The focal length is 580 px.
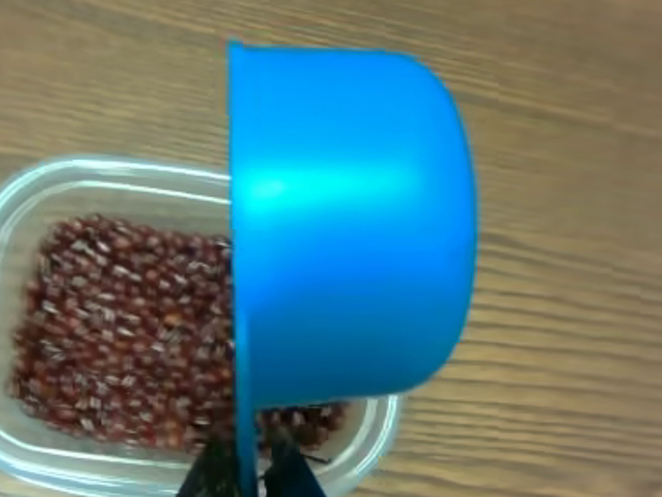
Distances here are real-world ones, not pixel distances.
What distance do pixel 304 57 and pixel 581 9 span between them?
0.347 m

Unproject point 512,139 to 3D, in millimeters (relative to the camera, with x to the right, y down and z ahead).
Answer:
(104, -63, 350)

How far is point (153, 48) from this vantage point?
0.304 meters

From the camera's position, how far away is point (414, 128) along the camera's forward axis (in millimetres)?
106

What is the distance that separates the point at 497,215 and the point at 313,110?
0.809 feet

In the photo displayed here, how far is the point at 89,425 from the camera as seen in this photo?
21.6cm

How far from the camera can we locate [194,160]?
291 mm

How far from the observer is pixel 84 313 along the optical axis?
0.224m

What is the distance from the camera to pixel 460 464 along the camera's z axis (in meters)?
0.285

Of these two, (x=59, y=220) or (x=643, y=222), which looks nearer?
(x=59, y=220)

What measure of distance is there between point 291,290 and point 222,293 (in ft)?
0.481

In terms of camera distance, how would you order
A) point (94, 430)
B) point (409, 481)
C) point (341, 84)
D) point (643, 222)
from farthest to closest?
1. point (643, 222)
2. point (409, 481)
3. point (94, 430)
4. point (341, 84)

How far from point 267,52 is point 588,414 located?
276 mm

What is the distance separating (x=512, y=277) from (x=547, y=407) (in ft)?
0.226

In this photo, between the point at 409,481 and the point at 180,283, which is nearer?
the point at 180,283

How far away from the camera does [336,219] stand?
0.327ft

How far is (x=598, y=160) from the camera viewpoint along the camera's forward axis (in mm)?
362

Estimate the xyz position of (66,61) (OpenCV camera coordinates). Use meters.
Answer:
(-0.138, -0.098, 0.288)

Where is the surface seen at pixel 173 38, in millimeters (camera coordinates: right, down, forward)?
(-87, -115, 309)

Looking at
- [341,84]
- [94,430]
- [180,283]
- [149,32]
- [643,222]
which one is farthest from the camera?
[643,222]

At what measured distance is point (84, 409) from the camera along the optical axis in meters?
0.217

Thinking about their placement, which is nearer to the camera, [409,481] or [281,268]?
[281,268]

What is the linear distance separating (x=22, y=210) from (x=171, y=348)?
80 mm
